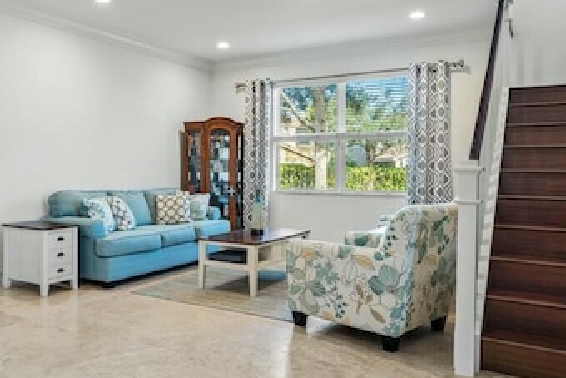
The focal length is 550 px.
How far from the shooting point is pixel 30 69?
499cm

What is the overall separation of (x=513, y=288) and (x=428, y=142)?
3.16m

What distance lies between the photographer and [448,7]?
5.57 metres

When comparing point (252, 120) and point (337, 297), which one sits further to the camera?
point (252, 120)

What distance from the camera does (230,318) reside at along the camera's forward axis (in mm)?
3964

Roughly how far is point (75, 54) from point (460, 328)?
449 cm

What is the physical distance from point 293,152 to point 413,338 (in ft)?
13.2

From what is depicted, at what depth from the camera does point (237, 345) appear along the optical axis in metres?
3.36

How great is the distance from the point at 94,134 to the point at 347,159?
10.3 ft

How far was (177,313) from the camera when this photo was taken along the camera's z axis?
4.05m

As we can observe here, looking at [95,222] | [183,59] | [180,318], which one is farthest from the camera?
[183,59]

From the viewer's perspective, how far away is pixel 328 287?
3599 mm

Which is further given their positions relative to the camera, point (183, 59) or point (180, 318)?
point (183, 59)

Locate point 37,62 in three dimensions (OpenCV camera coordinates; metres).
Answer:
(-2.38, -1.24, 5.06)

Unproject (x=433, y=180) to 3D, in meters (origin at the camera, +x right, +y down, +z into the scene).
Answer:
(1.60, -0.09, 6.42)

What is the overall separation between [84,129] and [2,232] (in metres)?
1.50

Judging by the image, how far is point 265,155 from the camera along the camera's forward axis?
7313mm

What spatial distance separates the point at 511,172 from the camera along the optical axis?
4.34m

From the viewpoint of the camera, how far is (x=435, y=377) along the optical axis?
3031mm

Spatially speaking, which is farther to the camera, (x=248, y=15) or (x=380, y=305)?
(x=248, y=15)

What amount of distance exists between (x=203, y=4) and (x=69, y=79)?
1.62 meters

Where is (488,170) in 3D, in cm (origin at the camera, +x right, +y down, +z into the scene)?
(141, -13, 421)

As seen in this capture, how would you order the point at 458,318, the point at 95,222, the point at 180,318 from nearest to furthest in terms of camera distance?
1. the point at 458,318
2. the point at 180,318
3. the point at 95,222
